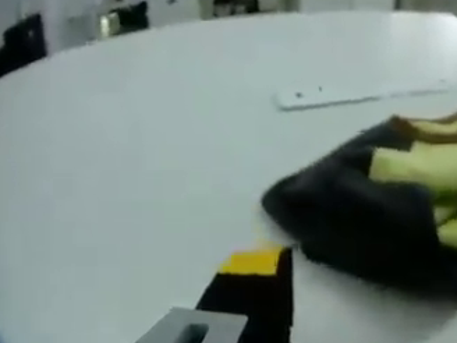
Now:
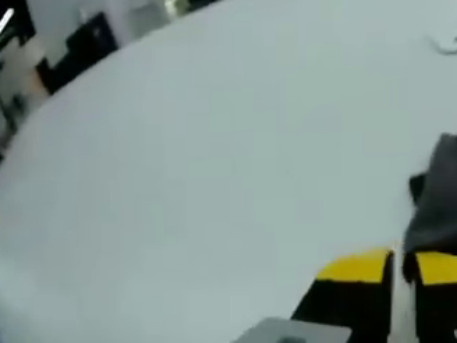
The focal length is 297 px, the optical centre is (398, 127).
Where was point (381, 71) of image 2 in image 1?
[219, 122]
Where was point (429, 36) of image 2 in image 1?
[279, 91]
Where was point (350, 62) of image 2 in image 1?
[199, 110]
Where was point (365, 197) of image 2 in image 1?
[161, 237]
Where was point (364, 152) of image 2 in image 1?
[173, 196]
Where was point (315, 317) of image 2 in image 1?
on the gripper
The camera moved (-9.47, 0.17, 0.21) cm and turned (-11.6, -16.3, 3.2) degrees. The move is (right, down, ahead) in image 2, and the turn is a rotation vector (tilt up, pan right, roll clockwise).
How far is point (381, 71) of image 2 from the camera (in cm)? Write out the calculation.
Same point in image 1: (219, 122)
Lens distortion: too large to triangulate
Estimated depth ≈ 32.6 cm
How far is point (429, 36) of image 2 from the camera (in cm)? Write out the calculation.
Same point in image 1: (279, 91)
Lens distortion: too large to triangulate
Estimated depth ≈ 37.9 cm
